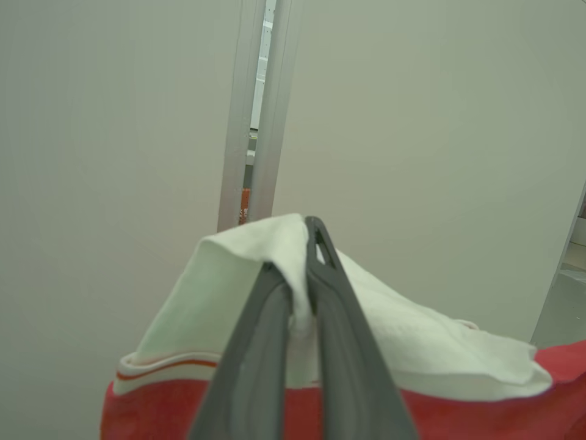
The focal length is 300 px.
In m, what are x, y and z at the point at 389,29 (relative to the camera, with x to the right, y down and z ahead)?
(0.174, -0.343, 0.516)

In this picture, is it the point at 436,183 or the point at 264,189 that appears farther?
the point at 436,183

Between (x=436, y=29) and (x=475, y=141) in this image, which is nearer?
(x=436, y=29)

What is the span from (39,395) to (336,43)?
27.40 inches

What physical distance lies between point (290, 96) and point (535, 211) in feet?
2.302

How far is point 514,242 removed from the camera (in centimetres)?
74.2

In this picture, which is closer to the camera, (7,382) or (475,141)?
(7,382)

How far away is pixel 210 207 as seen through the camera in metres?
0.431

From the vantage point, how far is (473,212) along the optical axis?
0.681 metres

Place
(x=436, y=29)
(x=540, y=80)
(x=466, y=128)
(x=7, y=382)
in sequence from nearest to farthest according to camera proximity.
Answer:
(x=7, y=382) → (x=436, y=29) → (x=466, y=128) → (x=540, y=80)

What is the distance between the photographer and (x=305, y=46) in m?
0.470

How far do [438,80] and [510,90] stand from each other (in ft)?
0.733

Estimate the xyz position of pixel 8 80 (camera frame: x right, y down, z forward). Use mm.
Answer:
(-321, -157, 313)

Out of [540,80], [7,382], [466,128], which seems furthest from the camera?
[540,80]

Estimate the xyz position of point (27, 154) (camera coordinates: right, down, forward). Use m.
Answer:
(-0.313, -0.076, 0.335)

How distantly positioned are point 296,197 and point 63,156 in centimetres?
32.8

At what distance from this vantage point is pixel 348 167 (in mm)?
539

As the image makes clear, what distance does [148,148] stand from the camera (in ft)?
1.259

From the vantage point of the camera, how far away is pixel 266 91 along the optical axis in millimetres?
466

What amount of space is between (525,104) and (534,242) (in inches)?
13.84

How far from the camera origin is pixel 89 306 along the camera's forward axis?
1.310ft

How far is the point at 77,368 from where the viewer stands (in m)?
0.412

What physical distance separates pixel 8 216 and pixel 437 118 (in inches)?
28.20
